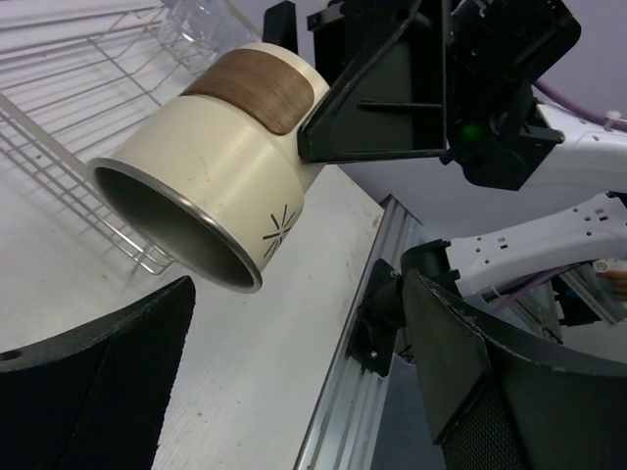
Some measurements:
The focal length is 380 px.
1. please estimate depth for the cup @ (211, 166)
About 12.1 centimetres from the camera.
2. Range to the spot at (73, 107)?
Around 44.3 centimetres.
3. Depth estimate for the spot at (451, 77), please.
Approximately 25.9 centimetres.
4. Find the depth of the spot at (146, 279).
The depth is 39.6 centimetres.
